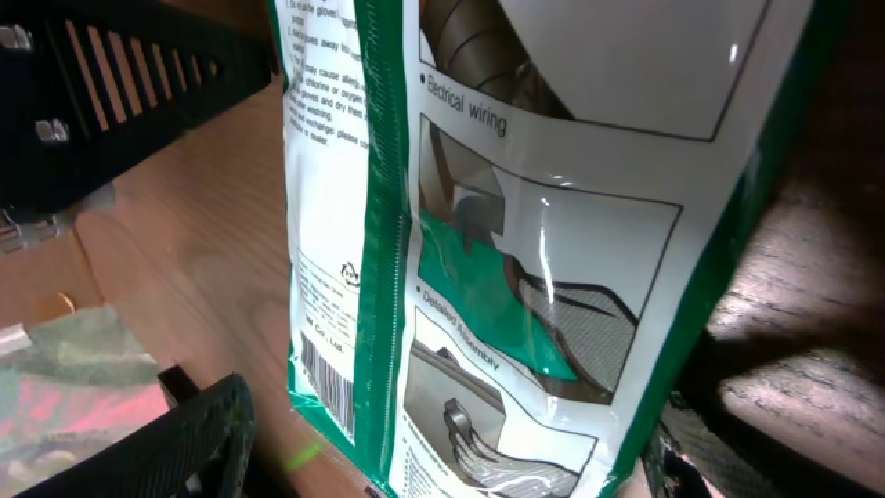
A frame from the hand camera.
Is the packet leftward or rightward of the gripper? right
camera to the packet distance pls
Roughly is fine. about 0.08 meters
